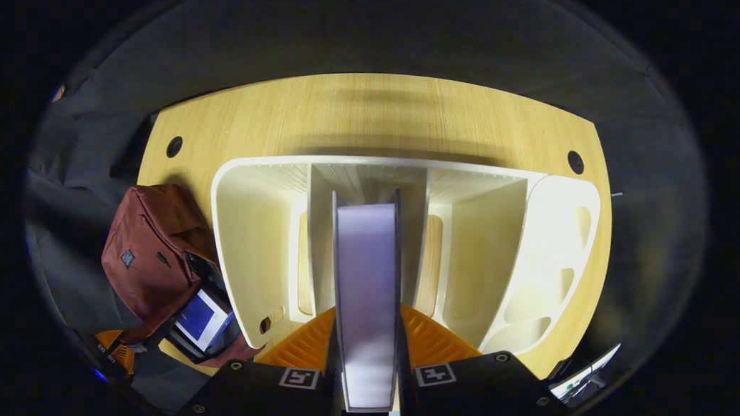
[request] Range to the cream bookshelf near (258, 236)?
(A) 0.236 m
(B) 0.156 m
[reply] (A) 0.236 m
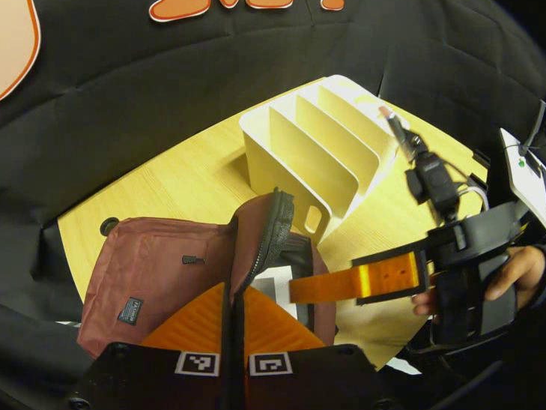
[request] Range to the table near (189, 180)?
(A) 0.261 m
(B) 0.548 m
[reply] (B) 0.548 m
